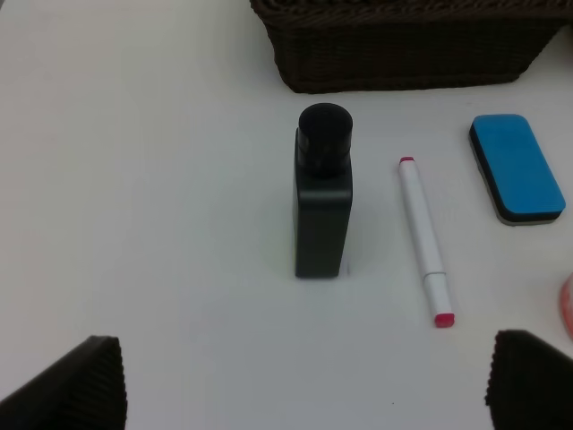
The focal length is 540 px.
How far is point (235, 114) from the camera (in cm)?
51.5
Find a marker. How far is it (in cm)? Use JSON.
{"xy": [424, 238], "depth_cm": 42.2}
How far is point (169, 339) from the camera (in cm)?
38.2
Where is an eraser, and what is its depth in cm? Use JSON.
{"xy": [516, 166], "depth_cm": 46.2}
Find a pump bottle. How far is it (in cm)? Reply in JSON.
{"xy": [322, 202], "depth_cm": 33.2}
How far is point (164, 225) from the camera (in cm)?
43.9
